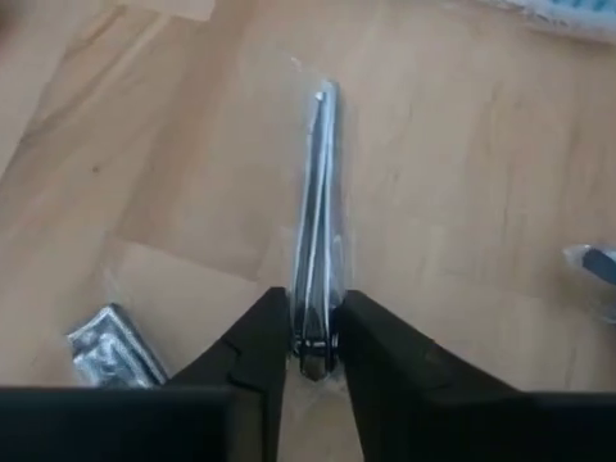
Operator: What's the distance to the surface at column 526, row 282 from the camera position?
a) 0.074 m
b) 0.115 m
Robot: b
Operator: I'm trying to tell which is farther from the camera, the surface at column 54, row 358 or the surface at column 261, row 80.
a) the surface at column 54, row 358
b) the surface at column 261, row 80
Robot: b
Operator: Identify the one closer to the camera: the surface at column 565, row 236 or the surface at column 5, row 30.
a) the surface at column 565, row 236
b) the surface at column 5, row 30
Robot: a
